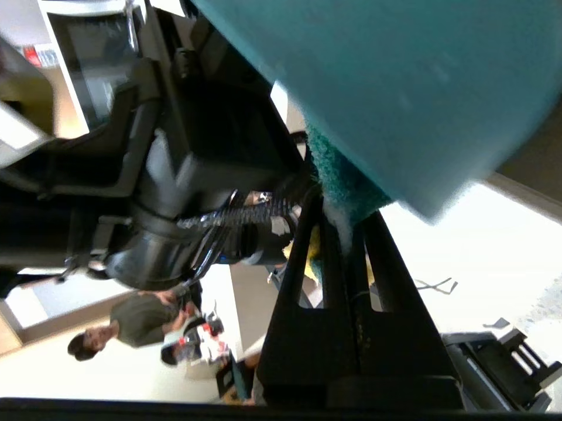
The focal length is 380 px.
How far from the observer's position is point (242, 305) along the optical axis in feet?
5.299

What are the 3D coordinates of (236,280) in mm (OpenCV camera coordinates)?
(-186, 293, 1588)

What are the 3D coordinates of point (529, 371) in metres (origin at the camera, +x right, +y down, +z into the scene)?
(0.504, 0.327, 0.733)

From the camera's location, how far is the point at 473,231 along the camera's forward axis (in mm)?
280

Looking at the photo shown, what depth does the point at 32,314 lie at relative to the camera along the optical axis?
3.186 m

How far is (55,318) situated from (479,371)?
350.2 centimetres

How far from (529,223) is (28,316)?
3.775 meters

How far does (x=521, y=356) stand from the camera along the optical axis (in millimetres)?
747

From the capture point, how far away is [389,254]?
94mm

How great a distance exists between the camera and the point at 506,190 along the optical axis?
0.246 metres

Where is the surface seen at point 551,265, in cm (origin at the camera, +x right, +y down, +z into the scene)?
(17.2, 3.5, 22.9)

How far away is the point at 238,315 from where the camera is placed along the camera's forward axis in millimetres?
1613

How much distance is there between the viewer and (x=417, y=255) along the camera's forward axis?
354mm

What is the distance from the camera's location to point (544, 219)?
225mm

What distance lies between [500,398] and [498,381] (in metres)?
0.051

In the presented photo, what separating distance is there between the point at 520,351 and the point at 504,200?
68.1 centimetres

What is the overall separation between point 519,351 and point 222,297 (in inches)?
47.39
